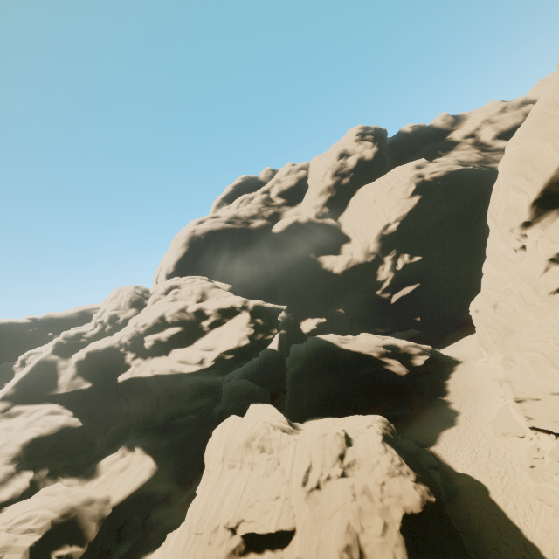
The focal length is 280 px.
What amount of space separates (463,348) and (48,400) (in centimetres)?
5892

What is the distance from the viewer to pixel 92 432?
33688 mm

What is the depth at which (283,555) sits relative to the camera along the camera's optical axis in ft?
41.7

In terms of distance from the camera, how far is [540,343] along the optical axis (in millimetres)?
20844

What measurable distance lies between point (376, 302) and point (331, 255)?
63.0 feet

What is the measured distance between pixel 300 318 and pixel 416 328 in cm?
2677

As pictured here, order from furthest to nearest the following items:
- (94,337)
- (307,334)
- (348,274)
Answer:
1. (348,274)
2. (307,334)
3. (94,337)

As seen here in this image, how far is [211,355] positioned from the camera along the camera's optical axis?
102 ft

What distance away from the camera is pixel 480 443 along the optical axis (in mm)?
21891

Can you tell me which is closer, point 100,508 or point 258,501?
point 258,501

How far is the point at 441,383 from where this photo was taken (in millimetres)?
33812

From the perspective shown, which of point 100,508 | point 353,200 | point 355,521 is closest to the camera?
point 355,521

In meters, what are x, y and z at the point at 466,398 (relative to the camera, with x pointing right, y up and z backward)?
(19.08, -12.14, -28.47)

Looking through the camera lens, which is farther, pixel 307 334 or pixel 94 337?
pixel 307 334

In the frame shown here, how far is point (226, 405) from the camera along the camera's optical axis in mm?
42375

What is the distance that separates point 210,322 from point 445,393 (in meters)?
29.1

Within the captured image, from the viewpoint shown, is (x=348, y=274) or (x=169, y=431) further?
(x=348, y=274)

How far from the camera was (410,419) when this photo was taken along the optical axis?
28875 millimetres

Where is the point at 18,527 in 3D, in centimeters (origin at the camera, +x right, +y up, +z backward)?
(-1835, -1743, -1967)

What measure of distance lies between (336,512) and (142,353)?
105 ft

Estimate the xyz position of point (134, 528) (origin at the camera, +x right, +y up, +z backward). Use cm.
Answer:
(-1265, -2183, -2447)

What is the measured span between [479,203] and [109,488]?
8018 centimetres

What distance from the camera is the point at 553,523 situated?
1472 cm
